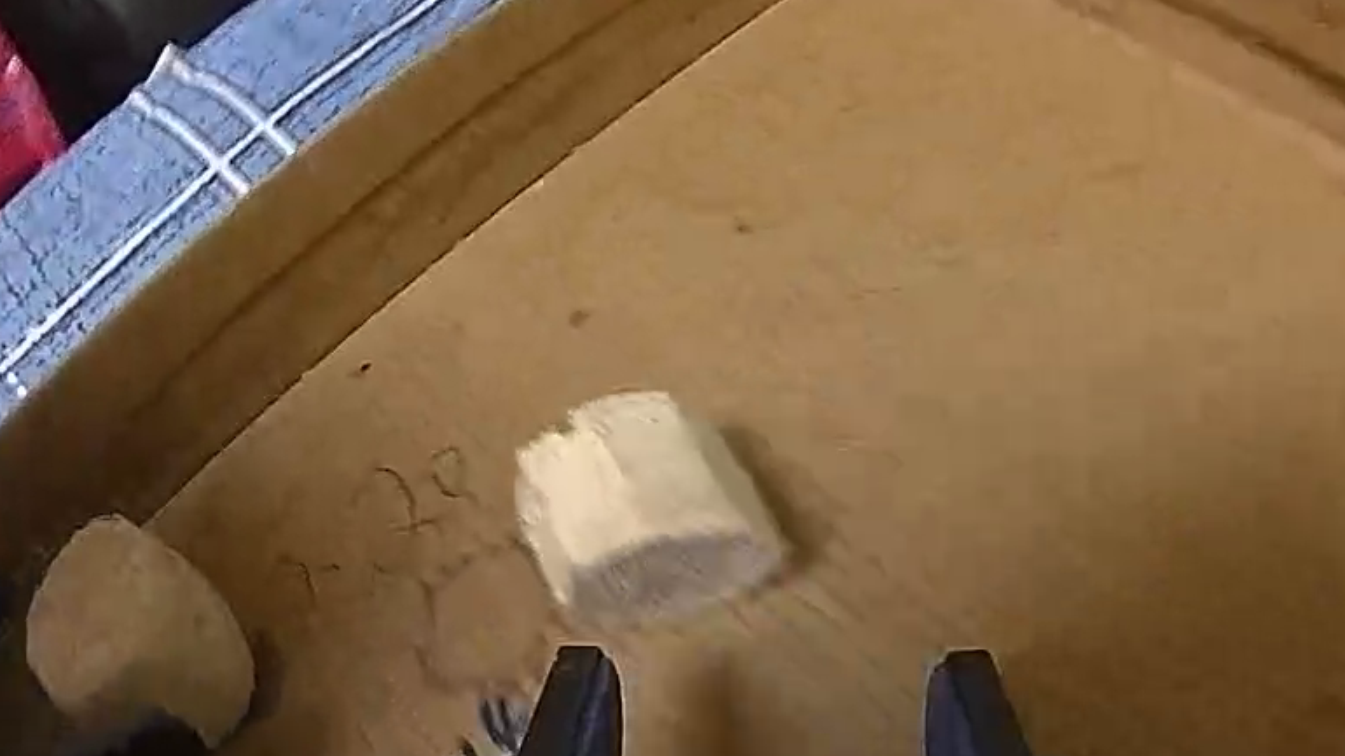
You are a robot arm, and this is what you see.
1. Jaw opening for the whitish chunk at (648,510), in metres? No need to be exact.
0.03 m
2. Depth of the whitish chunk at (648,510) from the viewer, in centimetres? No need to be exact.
14 cm
